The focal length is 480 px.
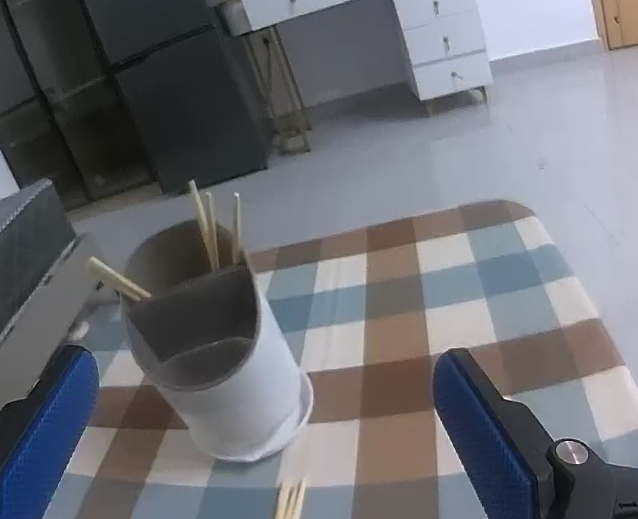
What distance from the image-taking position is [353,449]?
0.36 metres

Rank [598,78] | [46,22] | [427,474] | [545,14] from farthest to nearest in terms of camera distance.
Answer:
[545,14], [598,78], [46,22], [427,474]

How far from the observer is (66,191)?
2.14 metres

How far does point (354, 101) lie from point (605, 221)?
5.160 feet

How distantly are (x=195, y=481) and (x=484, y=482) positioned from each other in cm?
34.7

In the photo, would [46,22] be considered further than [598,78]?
No

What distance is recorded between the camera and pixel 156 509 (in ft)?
1.15

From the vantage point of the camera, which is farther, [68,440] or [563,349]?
[563,349]

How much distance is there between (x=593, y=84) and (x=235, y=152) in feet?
5.39

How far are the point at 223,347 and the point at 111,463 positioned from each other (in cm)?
19.9

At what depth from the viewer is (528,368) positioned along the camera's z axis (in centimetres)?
37.3

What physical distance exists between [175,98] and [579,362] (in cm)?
180.6

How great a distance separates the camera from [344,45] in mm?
2200

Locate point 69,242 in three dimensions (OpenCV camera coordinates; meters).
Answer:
(-0.698, -0.038, 1.207)

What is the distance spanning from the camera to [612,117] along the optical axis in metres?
1.47

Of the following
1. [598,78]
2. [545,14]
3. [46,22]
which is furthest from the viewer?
[545,14]

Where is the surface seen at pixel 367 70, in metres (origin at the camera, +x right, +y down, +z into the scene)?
(0.262, -0.947, 2.270)

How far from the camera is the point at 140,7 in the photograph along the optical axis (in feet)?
5.17

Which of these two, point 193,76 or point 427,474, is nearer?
point 427,474

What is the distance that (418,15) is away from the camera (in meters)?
1.68

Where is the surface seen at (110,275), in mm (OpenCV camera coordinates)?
(-161, 14, 344)

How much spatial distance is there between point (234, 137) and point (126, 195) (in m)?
0.65

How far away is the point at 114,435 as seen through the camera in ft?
1.43
